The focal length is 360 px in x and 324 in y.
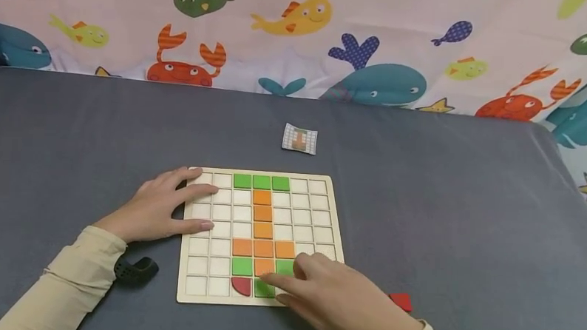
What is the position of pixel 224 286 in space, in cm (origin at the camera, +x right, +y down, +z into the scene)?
(-8.6, 17.0, 43.0)

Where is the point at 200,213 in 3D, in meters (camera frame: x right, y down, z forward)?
(-0.129, 0.074, 0.483)

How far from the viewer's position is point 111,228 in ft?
1.221

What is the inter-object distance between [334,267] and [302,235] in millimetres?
110

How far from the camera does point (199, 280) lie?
42.5 centimetres

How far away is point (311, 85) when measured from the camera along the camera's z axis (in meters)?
0.664

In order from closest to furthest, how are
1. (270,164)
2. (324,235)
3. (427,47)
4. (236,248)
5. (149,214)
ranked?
1. (149,214)
2. (236,248)
3. (324,235)
4. (270,164)
5. (427,47)

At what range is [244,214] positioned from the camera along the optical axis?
50.0 cm

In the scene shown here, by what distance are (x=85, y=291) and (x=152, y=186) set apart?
177mm

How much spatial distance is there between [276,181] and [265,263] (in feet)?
0.481

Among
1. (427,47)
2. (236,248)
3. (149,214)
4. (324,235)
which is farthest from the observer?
(427,47)

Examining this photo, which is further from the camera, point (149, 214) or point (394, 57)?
point (394, 57)

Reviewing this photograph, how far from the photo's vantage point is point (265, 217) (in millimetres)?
504

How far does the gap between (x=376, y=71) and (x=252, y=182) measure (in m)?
0.300

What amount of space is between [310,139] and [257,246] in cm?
23.6

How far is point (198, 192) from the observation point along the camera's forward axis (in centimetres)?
48.3

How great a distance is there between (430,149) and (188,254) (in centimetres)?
45.6

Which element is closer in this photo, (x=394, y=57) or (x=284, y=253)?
(x=284, y=253)

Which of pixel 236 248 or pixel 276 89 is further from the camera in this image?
pixel 276 89

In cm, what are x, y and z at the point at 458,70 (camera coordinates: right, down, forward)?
(26.5, -16.9, 67.5)

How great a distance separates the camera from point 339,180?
579 millimetres

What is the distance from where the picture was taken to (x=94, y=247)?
35.3 centimetres

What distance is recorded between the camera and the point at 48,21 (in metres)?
0.517
